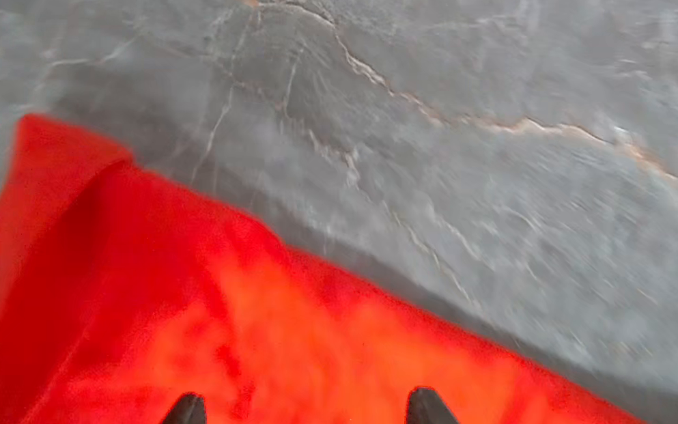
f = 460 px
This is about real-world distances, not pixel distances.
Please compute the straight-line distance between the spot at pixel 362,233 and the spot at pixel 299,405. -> 51 mm
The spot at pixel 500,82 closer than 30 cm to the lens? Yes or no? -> Yes
